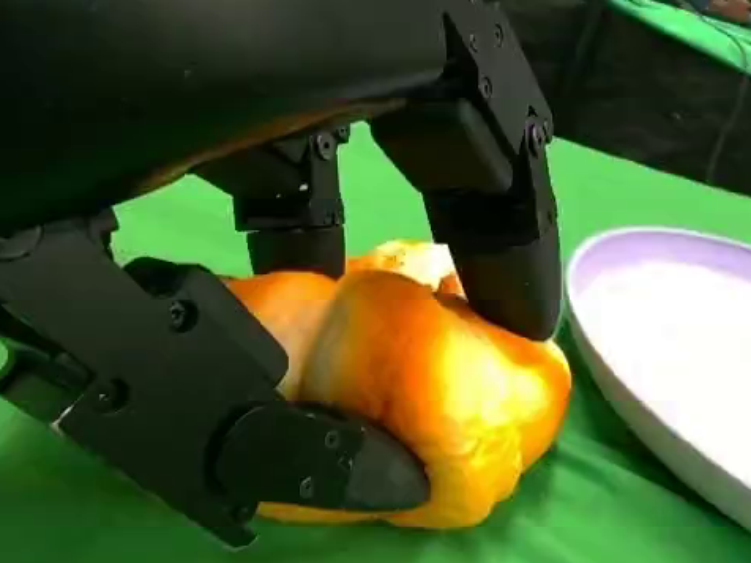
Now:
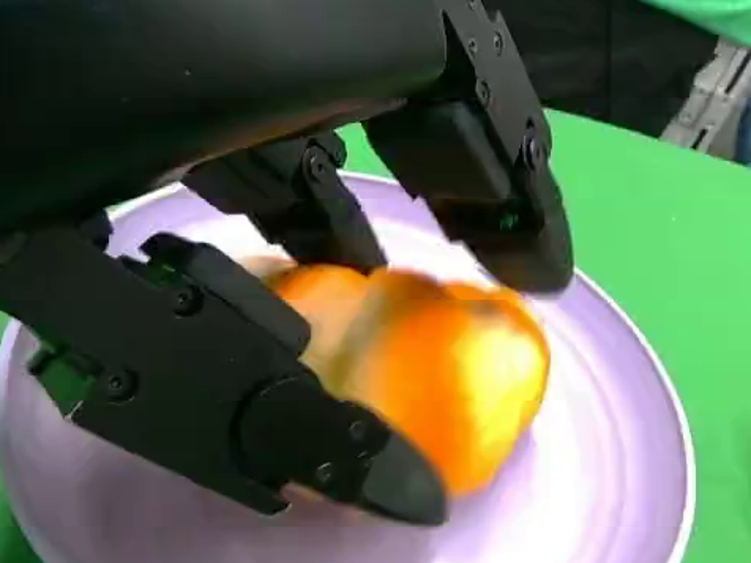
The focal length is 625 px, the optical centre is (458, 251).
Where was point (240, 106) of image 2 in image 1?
on the gripper
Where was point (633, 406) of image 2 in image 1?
out of view
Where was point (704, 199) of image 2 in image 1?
out of view
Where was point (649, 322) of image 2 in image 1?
out of view
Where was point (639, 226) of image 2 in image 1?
out of view
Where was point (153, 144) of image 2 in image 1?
on the gripper
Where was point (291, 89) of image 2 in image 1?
on the gripper
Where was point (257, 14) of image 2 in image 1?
on the gripper
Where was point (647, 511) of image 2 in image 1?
out of view
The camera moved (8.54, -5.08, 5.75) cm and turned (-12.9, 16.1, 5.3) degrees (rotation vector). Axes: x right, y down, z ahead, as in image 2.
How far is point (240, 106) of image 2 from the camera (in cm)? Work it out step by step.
Same point in image 1: it moves with the camera, so can't triangulate
Depth ≈ 6.7 cm
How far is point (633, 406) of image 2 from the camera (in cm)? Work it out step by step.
Same point in image 1: out of view, so can't triangulate
Depth ≈ 21.5 cm
